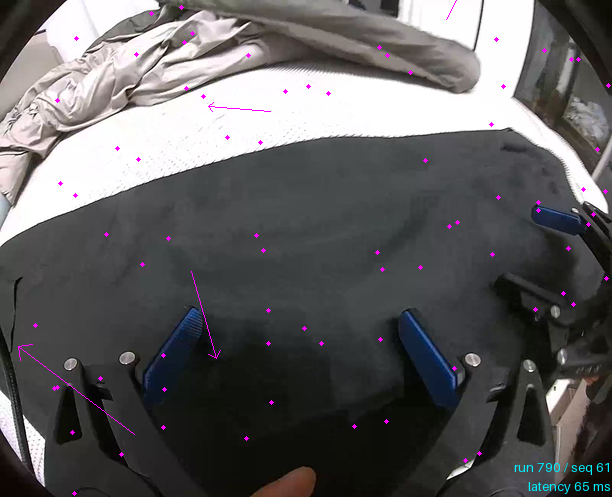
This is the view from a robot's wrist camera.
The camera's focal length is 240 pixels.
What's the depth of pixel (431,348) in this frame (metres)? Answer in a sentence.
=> The depth is 0.078 metres.
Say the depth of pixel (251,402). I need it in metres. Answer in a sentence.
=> I'd estimate 0.103 metres.
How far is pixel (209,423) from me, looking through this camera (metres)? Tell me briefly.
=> Roughly 0.094 metres from the viewpoint.
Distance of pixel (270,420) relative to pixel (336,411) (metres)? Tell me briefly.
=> 0.034 metres
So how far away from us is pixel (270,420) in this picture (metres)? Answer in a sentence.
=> That's 0.097 metres.
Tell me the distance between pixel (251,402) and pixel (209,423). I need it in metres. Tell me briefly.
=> Close to 0.028 metres.
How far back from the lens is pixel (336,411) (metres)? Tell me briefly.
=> Depth: 0.099 metres.
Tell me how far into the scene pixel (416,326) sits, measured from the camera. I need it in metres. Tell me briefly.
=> Approximately 0.095 metres.
